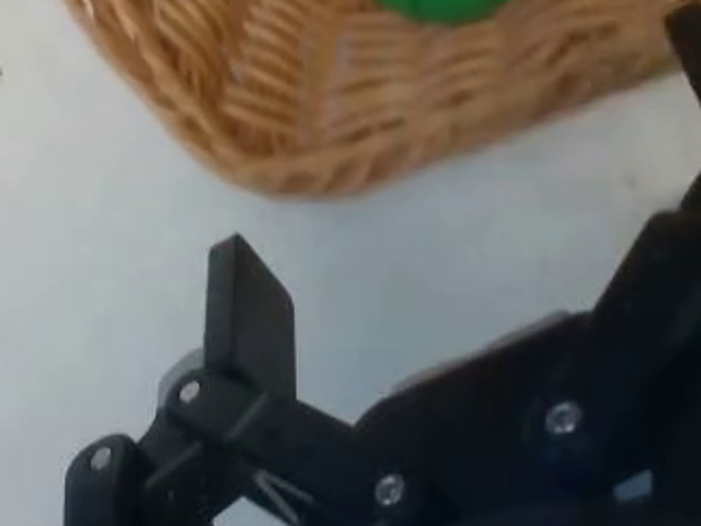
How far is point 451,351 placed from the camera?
16.63 inches

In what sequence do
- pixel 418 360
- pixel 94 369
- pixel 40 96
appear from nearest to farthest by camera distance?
pixel 40 96 < pixel 418 360 < pixel 94 369

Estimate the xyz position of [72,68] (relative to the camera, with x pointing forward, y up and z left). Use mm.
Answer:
(391, 57, 82)

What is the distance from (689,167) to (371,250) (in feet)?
0.318

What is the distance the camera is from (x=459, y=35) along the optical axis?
319 mm

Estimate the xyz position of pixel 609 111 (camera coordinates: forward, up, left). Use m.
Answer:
(0.363, 0.041, -0.070)

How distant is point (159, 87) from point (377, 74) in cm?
5.4

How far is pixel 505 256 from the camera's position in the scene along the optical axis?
0.398 metres

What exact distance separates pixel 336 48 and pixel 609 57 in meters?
0.078

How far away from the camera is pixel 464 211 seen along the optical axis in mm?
391

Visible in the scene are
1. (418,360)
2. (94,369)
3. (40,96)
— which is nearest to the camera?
(40,96)

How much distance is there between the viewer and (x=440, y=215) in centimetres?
39.4

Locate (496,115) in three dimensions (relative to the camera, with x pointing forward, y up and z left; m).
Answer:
(0.303, 0.033, -0.033)

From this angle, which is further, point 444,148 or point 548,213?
point 548,213

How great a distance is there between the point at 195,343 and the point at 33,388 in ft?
0.235

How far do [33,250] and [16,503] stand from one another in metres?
0.129

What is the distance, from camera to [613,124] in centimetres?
36.5

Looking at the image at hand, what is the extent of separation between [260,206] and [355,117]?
0.290 feet

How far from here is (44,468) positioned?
497 millimetres

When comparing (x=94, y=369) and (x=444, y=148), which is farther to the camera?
(x=94, y=369)

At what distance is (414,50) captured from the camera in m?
0.327

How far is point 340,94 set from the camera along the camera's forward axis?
1.083 ft
